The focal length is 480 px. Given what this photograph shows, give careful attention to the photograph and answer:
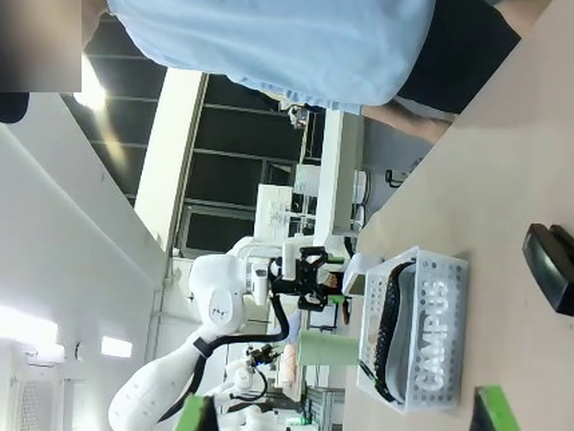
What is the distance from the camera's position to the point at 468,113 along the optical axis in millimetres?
651

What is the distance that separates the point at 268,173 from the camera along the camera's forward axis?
20.143 ft

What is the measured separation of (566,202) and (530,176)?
0.259ft

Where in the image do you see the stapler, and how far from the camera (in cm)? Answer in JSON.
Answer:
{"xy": [573, 272], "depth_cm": 30.8}

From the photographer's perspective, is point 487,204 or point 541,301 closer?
point 541,301

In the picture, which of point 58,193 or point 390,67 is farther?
point 58,193

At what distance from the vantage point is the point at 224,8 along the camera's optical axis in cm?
65.5

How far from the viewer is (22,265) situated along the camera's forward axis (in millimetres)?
2704

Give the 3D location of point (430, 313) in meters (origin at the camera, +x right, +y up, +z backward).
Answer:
(0.179, -0.122, -0.579)

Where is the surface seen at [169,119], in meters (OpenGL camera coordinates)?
(-1.547, 1.263, -6.176)

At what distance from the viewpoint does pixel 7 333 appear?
2497 millimetres

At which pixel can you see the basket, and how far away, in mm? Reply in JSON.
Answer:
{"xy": [439, 383], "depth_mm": 564}

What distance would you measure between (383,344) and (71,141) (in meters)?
3.213

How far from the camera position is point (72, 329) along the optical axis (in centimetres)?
342.8

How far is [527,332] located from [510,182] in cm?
17.4

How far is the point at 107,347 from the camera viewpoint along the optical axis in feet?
13.584

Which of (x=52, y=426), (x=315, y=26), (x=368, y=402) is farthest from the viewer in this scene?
(x=52, y=426)

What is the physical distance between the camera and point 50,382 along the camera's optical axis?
9.774 feet

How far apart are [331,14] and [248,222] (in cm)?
533.8
